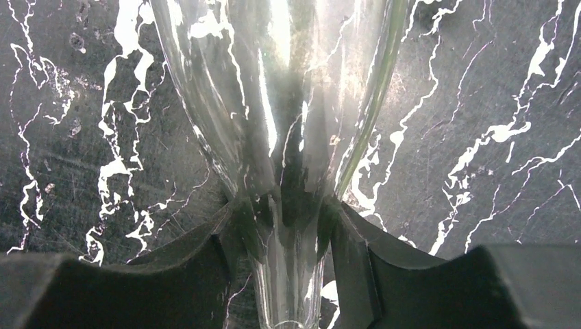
How far does the camera sit from the spot at pixel (80, 111)? Round it. 6 inches.
Camera distance of the spot at pixel (418, 127)? Round it. 6 inches.
Looking at this photo, is the spot at pixel (468, 207) farther from the camera than the spot at pixel (233, 165)? Reply YES or NO. YES.
How far into the scene is the spot at pixel (551, 154), counting from the camera? Round it. 6 inches.
Compute the depth difference, the spot at pixel (54, 197) minus the spot at pixel (224, 244). Round it. 2 inches.
